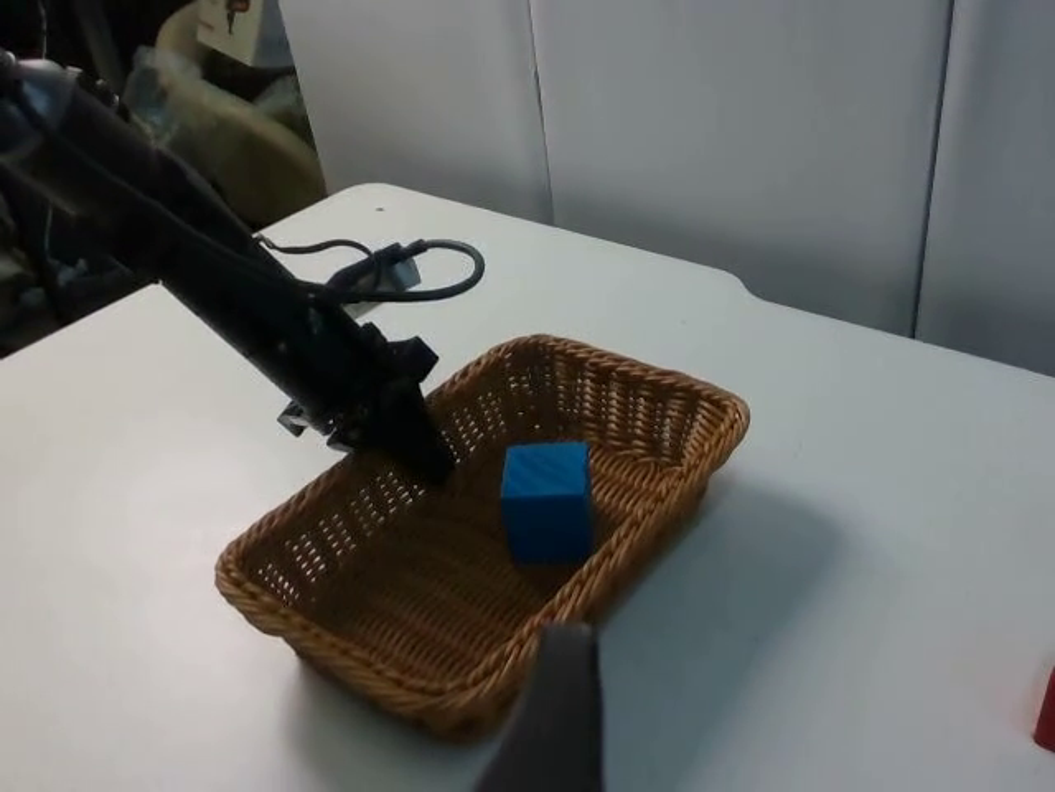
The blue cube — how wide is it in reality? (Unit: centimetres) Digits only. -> 5.1
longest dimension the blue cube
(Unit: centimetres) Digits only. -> 7.3
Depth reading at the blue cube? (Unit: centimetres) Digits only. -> 58.1
